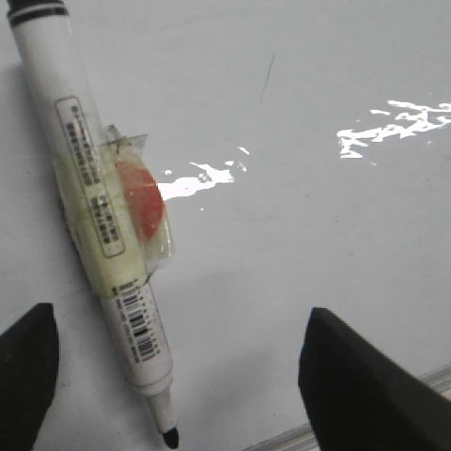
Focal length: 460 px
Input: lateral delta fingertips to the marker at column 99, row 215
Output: Left 0.8 inches.
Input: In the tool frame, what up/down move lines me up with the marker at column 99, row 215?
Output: Up 1.0 inches.
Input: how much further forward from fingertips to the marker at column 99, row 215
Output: Approximately 0.7 inches.
